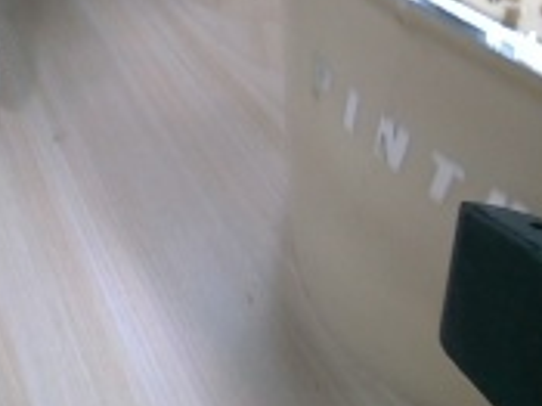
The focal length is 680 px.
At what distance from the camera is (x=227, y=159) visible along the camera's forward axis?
25.1 centimetres

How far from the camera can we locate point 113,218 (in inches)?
9.21

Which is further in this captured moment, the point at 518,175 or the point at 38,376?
the point at 38,376

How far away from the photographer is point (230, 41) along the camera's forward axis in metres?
0.286

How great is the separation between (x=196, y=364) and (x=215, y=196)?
0.062 meters

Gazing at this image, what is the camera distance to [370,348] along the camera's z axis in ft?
0.656

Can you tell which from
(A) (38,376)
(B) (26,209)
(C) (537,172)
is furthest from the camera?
(B) (26,209)

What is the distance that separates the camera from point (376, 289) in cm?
17.6

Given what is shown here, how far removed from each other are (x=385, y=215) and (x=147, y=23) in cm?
18.0

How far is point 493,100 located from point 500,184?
0.059 feet

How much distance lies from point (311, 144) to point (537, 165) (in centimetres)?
5.9

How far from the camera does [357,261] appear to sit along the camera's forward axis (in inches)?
6.88

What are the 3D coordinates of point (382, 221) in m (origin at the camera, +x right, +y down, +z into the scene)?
(0.023, 0.004, 0.153)

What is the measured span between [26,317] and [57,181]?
2.19 inches

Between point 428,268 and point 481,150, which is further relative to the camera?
point 428,268

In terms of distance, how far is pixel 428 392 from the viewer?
0.196m

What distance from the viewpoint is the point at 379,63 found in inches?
4.77

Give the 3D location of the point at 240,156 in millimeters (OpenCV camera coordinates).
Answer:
(-12, -17, 252)

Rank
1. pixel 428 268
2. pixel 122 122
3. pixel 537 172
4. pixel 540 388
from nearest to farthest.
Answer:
pixel 540 388 → pixel 537 172 → pixel 428 268 → pixel 122 122

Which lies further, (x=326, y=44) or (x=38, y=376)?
(x=38, y=376)

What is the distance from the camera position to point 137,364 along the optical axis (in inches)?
8.06

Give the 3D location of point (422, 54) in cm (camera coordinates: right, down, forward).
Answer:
(2.3, -2.3, 11.2)
